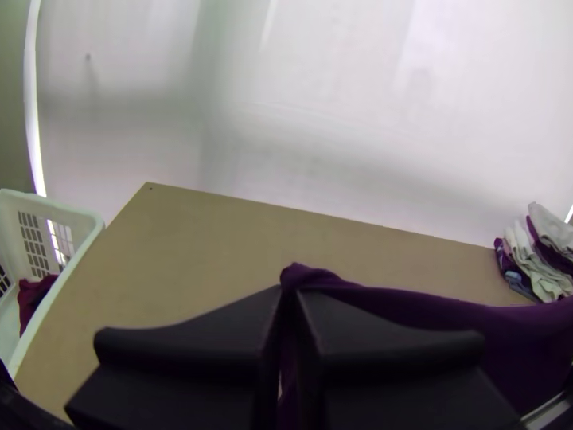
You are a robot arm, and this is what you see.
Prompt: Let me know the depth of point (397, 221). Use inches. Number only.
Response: 26.2

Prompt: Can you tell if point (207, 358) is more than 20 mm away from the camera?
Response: Yes.

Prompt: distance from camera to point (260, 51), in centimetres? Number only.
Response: 46.0

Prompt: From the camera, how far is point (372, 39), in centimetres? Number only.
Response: 44.6

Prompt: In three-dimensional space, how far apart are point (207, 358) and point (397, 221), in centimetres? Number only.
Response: 69.4

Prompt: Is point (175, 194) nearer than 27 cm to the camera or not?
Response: No.

